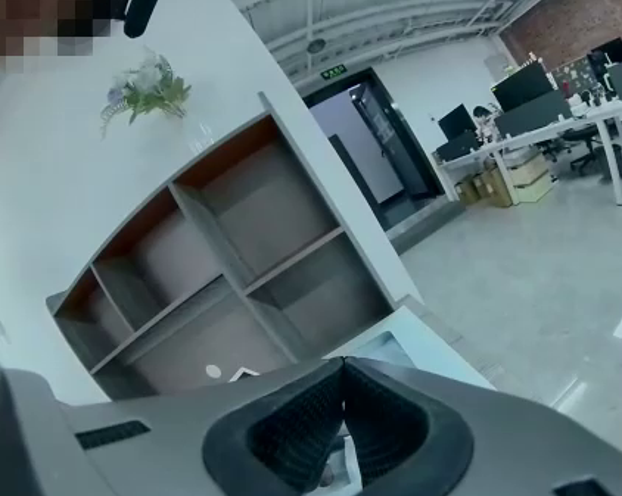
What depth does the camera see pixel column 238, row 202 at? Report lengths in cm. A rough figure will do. 56 centimetres.
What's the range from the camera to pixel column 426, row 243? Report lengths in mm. Close to 2600 millimetres.
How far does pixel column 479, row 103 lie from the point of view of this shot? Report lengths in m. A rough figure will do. Pixel column 479, row 103 sits about 2.74 metres away.
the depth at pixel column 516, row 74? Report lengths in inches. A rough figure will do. Somewhere near 44 inches.
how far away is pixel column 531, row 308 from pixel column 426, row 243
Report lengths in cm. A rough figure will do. My estimate is 177 centimetres.
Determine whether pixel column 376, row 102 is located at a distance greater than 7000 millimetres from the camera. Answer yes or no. No.
